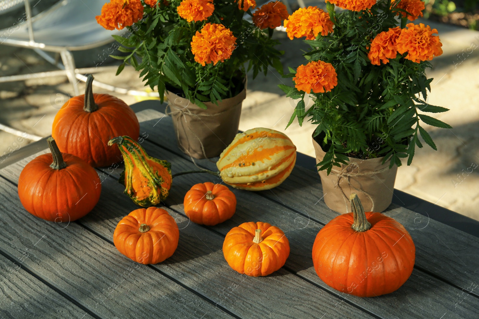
<question>Which is the more distant of the ribbed pumpkin at pixel (363, 252) and the surface at (248, 155)? Reply in plain English.</question>
<answer>The surface at (248, 155), it's more distant.</answer>
<question>Which is the more distant of the white and orange striped gourd at pixel (257, 160) and the orange marigold flower at pixel (308, 23)? Reply in plain English.</question>
<answer>The white and orange striped gourd, it's more distant.</answer>
<question>I want to know how far the brown paper pot wrapper at pixel (358, 182) is from the camera. In centimeters, please. Reply in plain English.</question>
<answer>It's about 106.8 cm away.</answer>
